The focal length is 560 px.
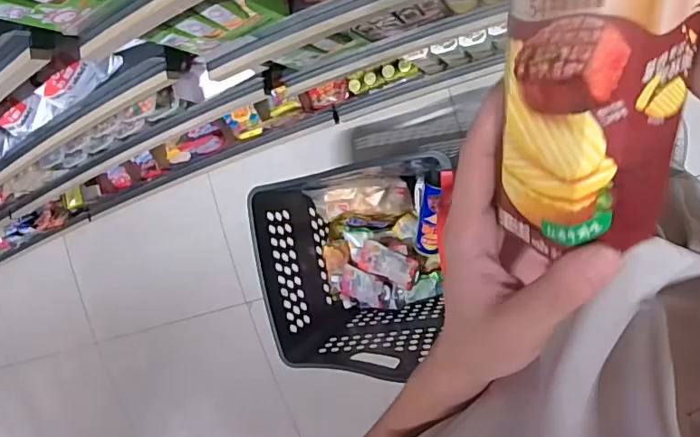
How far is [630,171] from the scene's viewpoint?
0.624 ft

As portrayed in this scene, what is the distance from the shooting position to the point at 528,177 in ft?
0.695

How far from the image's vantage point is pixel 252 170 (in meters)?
1.663

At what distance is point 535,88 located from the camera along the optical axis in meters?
0.190

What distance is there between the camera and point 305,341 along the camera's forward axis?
3.865 ft

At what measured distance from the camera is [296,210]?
4.178 feet

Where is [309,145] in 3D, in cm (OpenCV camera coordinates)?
(-12.1, -20.5, 159.5)

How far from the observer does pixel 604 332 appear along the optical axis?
293 mm

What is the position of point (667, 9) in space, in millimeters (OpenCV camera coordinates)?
(101, -71, 153)

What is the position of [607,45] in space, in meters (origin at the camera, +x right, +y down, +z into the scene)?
(0.080, -0.057, 0.159)

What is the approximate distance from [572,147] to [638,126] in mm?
26

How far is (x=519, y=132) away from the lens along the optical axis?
0.683 feet

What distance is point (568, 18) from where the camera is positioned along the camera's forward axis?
16.5cm
